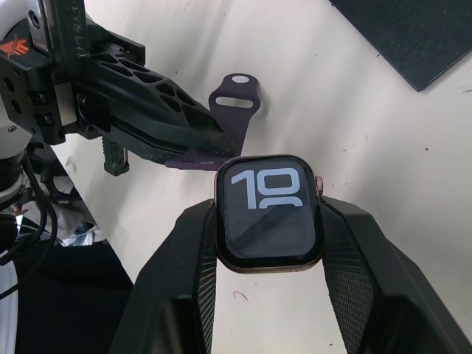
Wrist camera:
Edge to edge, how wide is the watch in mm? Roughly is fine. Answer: 32
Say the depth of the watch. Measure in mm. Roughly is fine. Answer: 90
